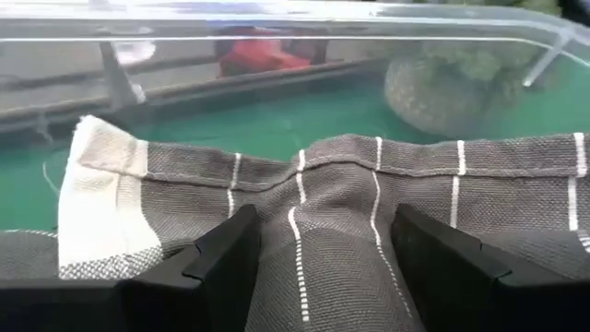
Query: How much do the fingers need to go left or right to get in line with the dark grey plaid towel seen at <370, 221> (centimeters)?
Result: Right: 1.6 centimeters.
